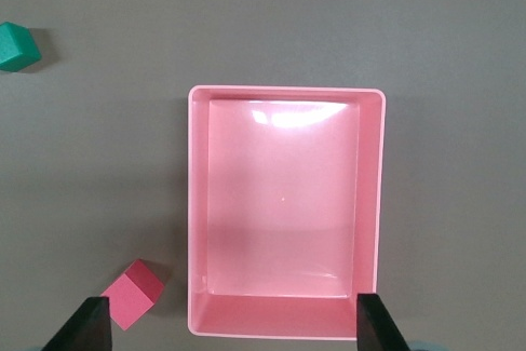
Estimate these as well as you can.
The off-center distance of the pink bin near (286,90) from the gripper centerline is 0.045 m right.
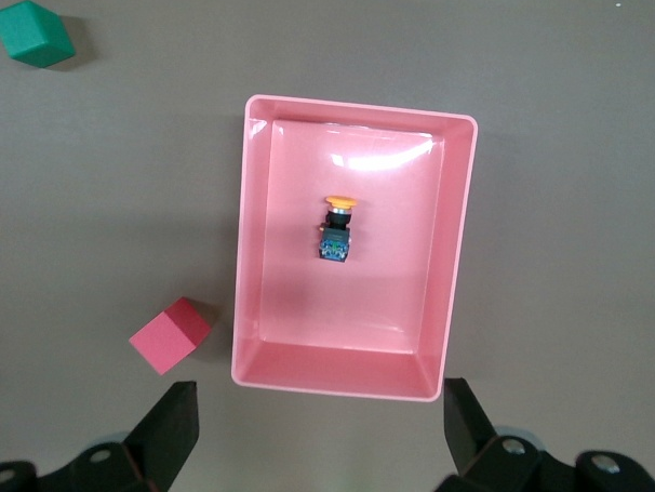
The off-center distance of the button near (337,226) from the gripper centerline is 0.001 m right.
